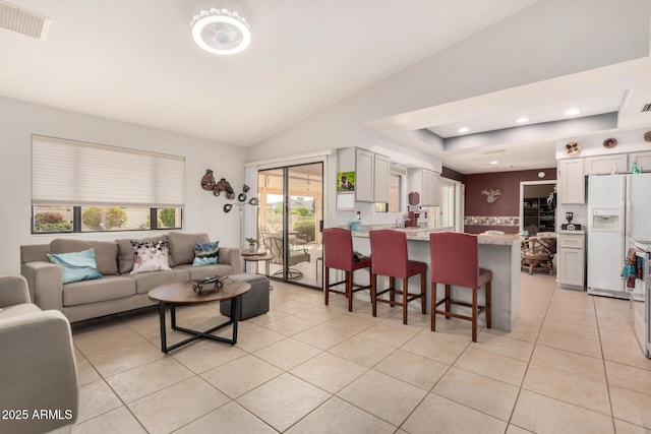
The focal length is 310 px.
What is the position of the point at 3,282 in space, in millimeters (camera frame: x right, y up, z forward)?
(-2669, -540, 2562)

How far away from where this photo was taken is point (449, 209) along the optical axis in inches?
344

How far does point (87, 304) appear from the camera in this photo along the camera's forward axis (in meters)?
3.24

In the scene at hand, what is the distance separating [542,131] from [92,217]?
724 centimetres

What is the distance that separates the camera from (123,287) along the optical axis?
11.4 feet

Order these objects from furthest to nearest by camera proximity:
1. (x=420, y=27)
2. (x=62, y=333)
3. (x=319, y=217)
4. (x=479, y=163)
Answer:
(x=479, y=163), (x=319, y=217), (x=420, y=27), (x=62, y=333)

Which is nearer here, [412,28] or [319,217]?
[412,28]

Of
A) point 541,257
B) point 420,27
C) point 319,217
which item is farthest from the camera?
point 541,257

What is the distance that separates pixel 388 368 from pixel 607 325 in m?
2.82

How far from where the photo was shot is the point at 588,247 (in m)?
4.83

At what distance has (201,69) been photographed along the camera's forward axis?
352 centimetres

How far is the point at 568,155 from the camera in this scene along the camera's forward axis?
17.3 feet

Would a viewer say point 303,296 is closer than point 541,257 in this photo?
Yes

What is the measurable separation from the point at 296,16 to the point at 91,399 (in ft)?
11.3

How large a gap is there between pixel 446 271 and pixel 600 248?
132 inches

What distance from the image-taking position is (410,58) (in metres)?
3.78

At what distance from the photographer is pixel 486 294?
331cm

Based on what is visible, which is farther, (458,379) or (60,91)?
(60,91)

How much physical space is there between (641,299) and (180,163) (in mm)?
6170

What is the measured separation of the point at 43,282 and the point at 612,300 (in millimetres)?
7093

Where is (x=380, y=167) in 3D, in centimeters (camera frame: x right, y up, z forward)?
(93, 84, 519)

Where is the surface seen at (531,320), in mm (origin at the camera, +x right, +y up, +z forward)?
(2405, -1212, 3609)

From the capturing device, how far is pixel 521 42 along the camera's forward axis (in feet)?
10.3
